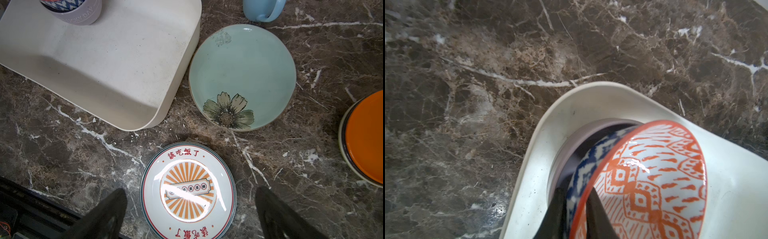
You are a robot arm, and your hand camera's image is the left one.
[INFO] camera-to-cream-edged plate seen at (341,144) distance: 232 mm.
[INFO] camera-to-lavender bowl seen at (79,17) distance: 277 mm.
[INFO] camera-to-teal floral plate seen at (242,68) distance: 273 mm.
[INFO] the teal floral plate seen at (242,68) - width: 198 mm.
